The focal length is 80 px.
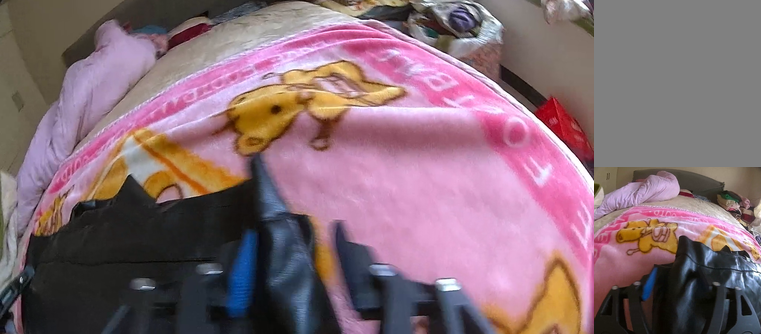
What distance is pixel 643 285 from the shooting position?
0.070m

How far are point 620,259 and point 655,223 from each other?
7.30 inches

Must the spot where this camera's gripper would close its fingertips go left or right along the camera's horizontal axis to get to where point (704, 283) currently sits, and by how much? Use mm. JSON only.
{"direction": "right", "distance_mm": 33}

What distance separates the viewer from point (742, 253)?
0.731 ft

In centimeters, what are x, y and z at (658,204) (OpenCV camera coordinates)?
(-14.5, -36.2, 53.2)

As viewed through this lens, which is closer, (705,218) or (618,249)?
(618,249)

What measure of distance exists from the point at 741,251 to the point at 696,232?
0.640 ft

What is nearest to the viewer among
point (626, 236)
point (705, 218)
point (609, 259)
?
point (609, 259)

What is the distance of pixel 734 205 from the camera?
99.0 cm

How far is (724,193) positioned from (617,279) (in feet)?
6.178

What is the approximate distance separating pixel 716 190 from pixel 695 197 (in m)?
0.579

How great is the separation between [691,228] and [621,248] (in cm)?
24.6

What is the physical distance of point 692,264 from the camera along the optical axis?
0.356 ft

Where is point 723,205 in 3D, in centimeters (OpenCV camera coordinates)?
(89.5, -85.9, 115.3)

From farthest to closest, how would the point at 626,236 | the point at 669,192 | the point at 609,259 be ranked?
the point at 669,192 > the point at 626,236 > the point at 609,259

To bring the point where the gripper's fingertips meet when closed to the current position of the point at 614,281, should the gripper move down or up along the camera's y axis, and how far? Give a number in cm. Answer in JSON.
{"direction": "down", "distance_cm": 2.9}

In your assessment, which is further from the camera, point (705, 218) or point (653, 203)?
point (653, 203)

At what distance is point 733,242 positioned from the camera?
11.35 inches

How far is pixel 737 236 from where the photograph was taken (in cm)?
37.5

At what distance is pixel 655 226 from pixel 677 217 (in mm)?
120

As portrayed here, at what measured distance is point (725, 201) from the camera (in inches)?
42.17

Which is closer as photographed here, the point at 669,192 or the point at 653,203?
the point at 653,203

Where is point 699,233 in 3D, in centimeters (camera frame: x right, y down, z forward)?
(8.4, -6.4, 28.3)

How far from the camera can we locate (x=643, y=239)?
206 mm

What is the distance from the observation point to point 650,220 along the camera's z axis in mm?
283

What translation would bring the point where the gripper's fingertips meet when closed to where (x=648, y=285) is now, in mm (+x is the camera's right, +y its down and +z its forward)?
(-28, 4, -58)

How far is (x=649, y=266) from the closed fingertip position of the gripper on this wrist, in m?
0.064
